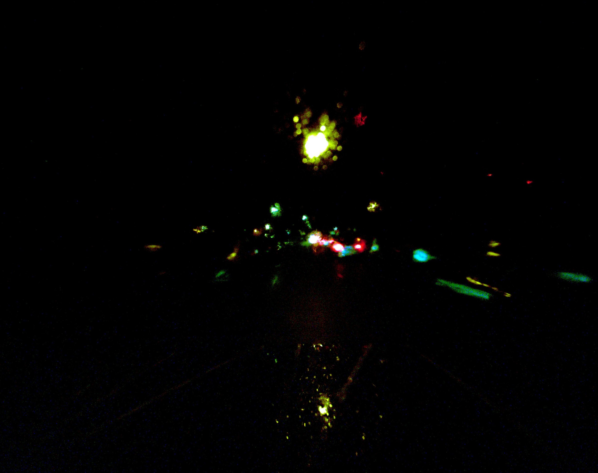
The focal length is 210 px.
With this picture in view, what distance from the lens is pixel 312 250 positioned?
21759mm

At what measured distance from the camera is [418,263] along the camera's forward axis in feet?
33.4

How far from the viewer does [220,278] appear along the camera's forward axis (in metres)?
6.30

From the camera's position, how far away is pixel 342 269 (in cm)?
961

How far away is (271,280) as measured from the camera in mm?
8295

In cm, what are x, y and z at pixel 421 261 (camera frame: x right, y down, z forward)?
(567, 106, 983)

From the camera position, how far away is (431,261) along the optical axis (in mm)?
9723

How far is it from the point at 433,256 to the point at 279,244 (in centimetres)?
1194

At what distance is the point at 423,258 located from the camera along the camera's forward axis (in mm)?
9731

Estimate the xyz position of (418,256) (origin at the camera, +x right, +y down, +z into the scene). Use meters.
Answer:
(5.53, 0.83, 9.83)

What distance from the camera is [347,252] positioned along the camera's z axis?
503 inches

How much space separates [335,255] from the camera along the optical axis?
52.4ft

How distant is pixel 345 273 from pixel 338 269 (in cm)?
93

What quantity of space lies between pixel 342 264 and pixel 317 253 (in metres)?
7.64

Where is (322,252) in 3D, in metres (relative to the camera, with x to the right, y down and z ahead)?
(2.05, 1.23, 19.51)

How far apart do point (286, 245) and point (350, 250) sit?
741 inches
